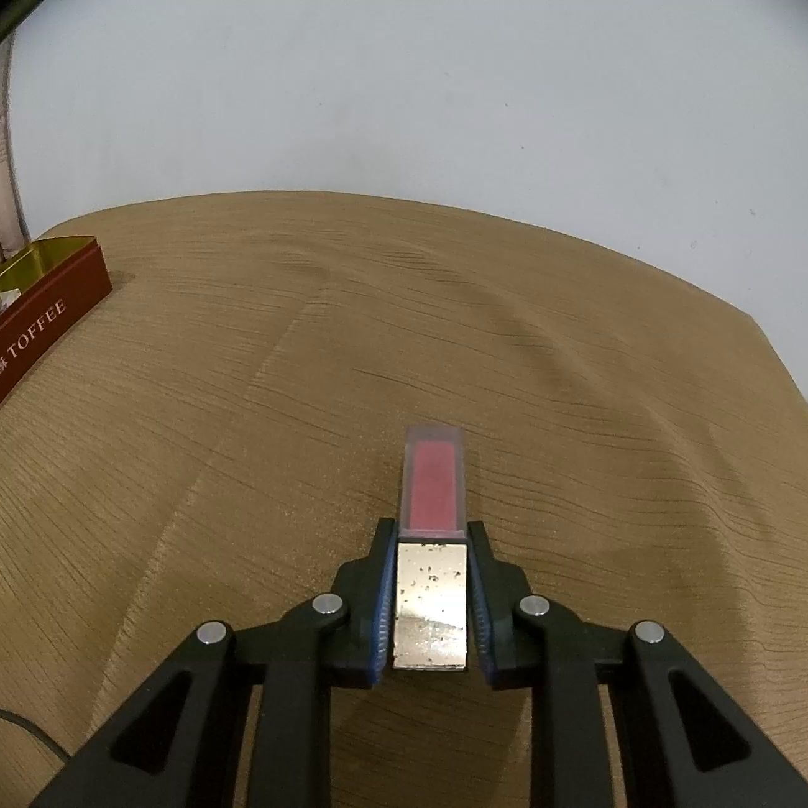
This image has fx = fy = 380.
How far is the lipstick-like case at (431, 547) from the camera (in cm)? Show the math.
Physical span ≈ 2.0 cm
Edges: (397, 547), (467, 547)
Span in the image = 467 - 397 = 70 px
Distance = focal length × physical span / span in the image = 380 × 2.0 / 70 = 10.9 cm
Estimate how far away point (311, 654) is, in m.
0.06
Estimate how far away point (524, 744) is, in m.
0.08
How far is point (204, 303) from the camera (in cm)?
20.9
